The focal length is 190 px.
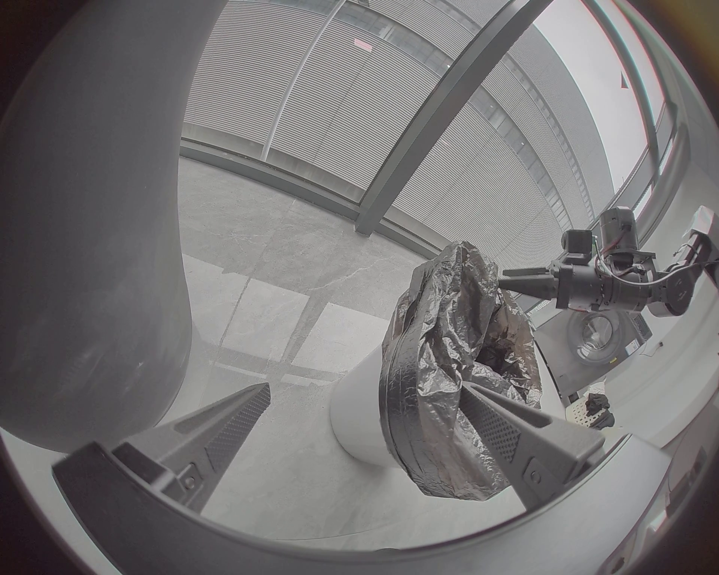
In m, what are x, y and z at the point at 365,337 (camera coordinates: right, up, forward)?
(0.011, -0.118, 0.452)

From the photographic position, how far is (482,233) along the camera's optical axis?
944 mm

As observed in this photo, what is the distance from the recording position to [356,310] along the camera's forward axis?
1.625 feet

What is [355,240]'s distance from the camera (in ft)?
2.386

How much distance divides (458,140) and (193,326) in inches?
39.12

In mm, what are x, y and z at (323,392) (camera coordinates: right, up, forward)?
(-67, -188, 322)

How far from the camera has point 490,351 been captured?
0.825ft

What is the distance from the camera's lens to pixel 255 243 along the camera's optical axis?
0.460 m

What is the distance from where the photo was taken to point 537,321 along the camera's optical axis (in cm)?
136.2

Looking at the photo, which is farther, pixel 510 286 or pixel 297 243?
pixel 297 243

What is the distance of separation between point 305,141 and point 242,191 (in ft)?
1.019

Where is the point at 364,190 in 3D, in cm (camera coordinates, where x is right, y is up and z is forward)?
(1.5, 42.9, 80.5)

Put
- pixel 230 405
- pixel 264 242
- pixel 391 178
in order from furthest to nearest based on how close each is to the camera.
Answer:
1. pixel 391 178
2. pixel 264 242
3. pixel 230 405

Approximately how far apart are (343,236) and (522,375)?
2.127 feet

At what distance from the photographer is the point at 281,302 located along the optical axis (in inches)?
15.57

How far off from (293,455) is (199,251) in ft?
1.452

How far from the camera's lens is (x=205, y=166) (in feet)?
1.809

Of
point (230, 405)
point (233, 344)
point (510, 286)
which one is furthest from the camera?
point (233, 344)

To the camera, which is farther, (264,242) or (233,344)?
(264,242)

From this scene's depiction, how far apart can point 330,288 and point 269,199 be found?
1.371 feet

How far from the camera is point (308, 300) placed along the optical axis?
1.425ft

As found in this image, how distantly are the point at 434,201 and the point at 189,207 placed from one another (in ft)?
3.064

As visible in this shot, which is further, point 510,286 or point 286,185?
point 286,185
